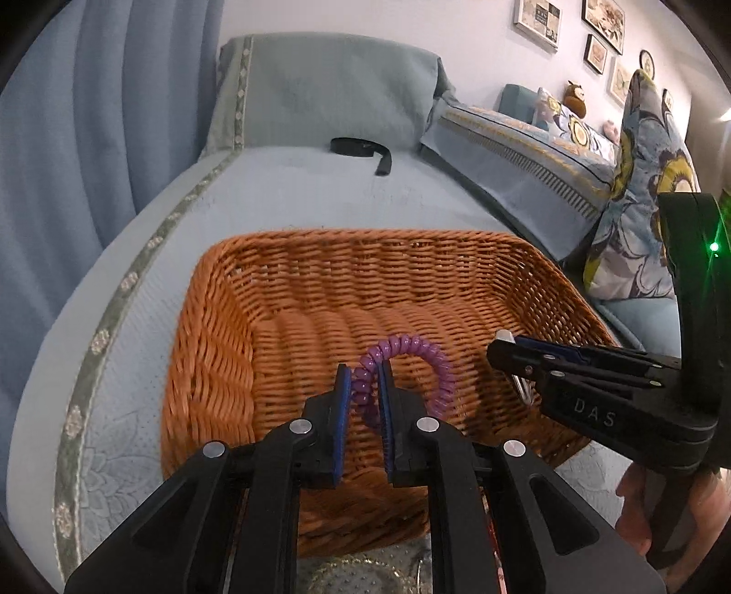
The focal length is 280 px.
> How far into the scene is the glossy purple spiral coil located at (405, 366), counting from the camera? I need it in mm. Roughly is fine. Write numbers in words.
one hundred eighty-two millimetres
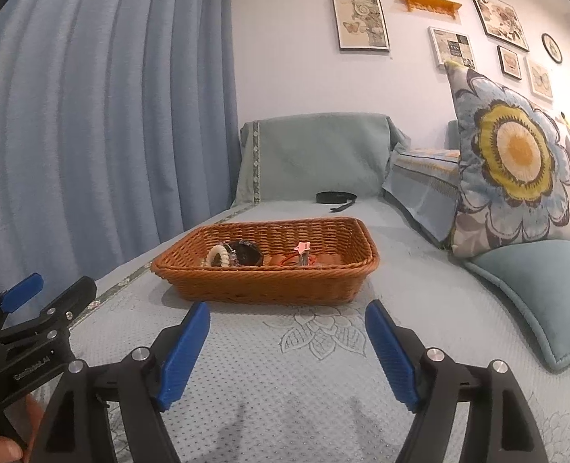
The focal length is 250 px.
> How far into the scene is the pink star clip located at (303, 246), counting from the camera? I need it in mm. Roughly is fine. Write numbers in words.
three hundred thirty-five millimetres
